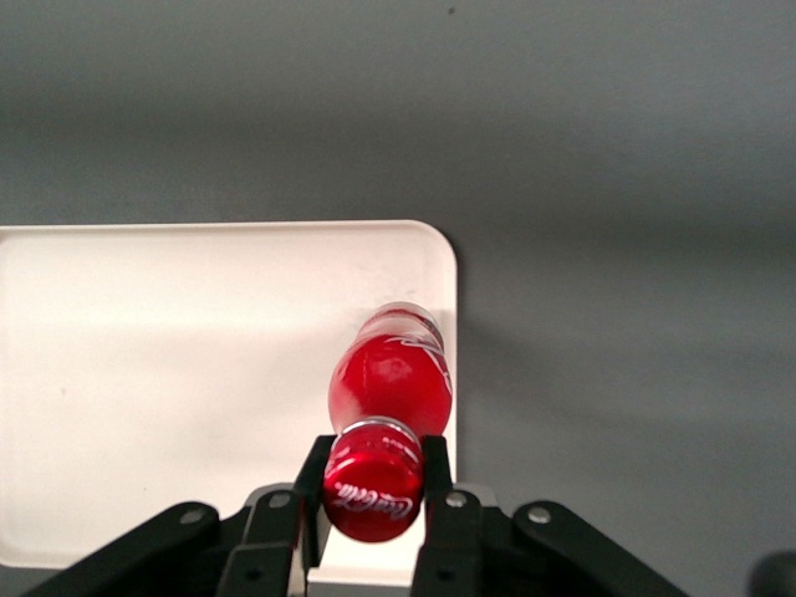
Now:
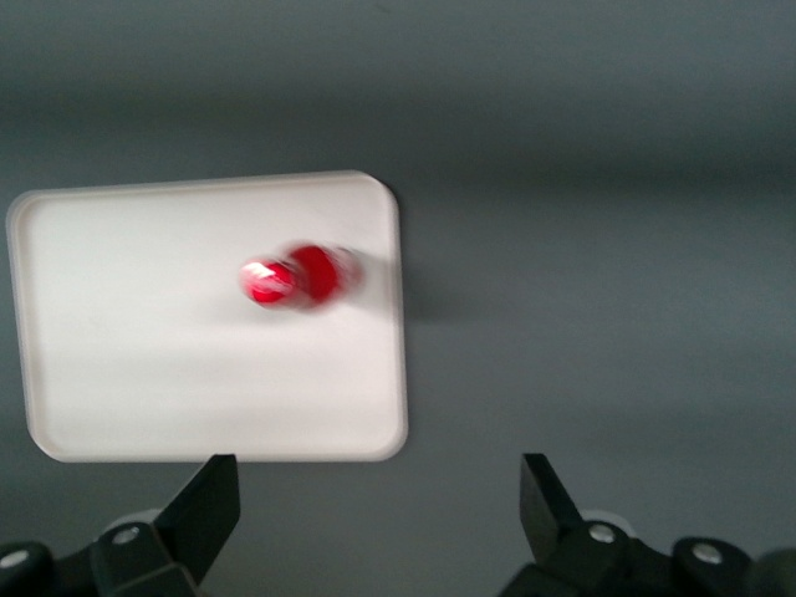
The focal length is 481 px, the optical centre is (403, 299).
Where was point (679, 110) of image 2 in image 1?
out of view
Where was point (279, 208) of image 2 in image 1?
[308, 257]
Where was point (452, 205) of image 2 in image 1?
[530, 262]
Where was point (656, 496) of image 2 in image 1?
out of view
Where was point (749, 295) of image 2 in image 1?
out of view
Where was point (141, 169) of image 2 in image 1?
[132, 201]
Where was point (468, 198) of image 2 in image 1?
[551, 253]
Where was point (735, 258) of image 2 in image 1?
out of view
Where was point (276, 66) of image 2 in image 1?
[311, 77]
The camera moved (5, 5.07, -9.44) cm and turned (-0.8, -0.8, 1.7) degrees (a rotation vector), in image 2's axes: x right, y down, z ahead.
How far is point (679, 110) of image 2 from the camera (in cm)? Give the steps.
Same point in image 1: out of view, so can't triangulate
Depth ≈ 41.4 cm
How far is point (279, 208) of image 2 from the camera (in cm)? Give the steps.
Same point in image 1: (308, 257)
Lens distortion: small
Without the rotation = (308, 257) rotated by (0.8, 0.8, -1.7) degrees = (314, 253)
Disparity in y = 253 - 208 = 45 px
Pixels from centre = 253 - 299 = -46 px
Depth = (focal length · move down - pixels from centre · move ahead) / disparity = (481 · 5.07 - (-46) · (-9.44)) / 45 = (2438.67 - 434.24) / 45 = 2004.43 / 45 = 44.5 cm
